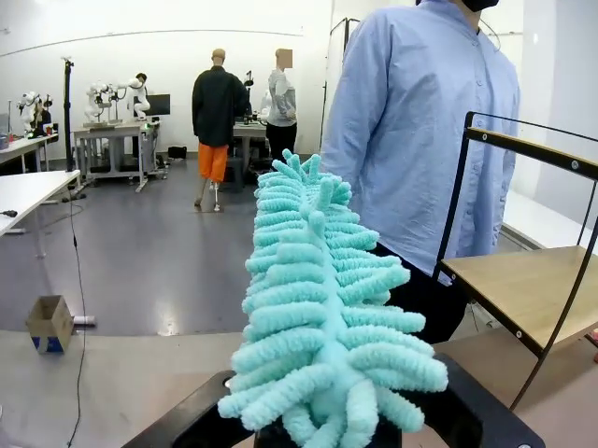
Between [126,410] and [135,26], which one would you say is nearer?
[126,410]

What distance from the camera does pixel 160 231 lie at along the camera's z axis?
3229 mm

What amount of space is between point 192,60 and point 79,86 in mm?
2457

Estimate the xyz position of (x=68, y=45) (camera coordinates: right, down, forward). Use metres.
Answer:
(-4.841, -4.005, 4.804)

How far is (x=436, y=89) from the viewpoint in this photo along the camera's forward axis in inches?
20.54

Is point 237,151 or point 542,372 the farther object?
point 237,151

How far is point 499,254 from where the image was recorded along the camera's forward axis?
17.78 inches

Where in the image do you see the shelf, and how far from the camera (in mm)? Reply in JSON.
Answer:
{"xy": [523, 281], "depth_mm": 381}

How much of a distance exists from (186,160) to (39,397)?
5.83 m

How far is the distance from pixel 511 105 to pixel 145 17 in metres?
6.94

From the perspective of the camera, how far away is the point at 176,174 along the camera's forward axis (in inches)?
210.97

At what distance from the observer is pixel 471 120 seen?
36.0cm

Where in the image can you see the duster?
(322, 309)

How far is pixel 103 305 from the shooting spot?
6.691 feet

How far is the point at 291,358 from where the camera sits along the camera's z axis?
0.284 ft

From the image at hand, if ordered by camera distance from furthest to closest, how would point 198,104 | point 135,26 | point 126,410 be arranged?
1. point 135,26
2. point 198,104
3. point 126,410

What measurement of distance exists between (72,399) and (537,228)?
7.321 ft

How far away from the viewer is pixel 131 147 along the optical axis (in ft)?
17.73

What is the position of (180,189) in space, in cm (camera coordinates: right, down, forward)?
(-177.0, -72.9, 450.8)
